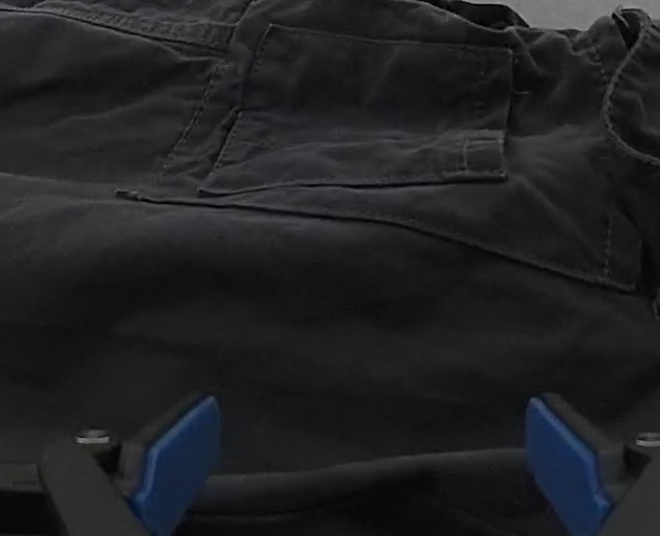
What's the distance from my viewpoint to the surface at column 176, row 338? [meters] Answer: 0.210 m
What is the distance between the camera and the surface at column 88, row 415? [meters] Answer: 0.191 m
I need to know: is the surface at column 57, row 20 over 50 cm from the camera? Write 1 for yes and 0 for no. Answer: 0
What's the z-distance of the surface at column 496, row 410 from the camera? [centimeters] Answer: 19.8 cm
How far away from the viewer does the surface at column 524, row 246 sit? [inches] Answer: 8.4 in
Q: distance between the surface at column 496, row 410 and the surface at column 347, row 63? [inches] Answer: 5.6 in
